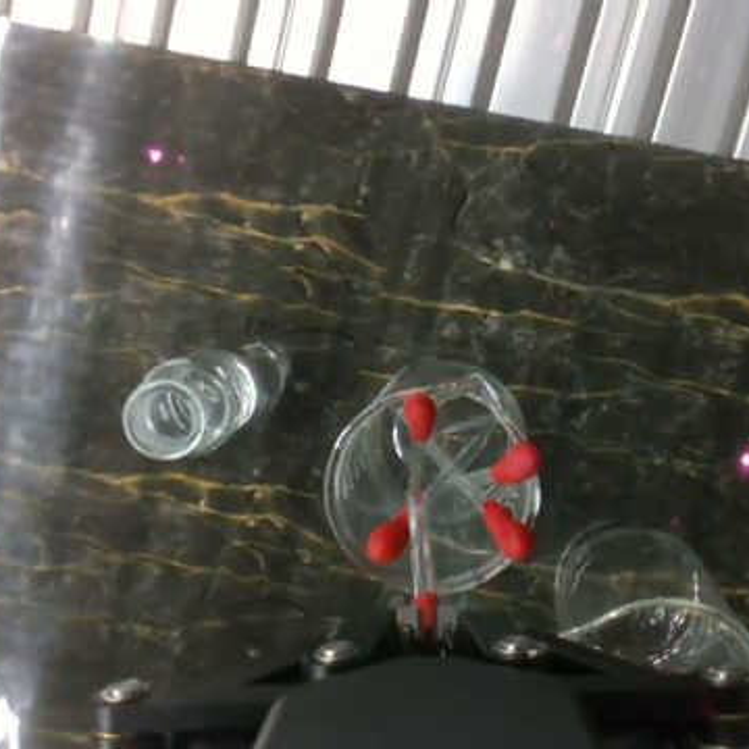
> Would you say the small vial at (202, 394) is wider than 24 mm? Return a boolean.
True
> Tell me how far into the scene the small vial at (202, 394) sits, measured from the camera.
Roughly 0.417 m.
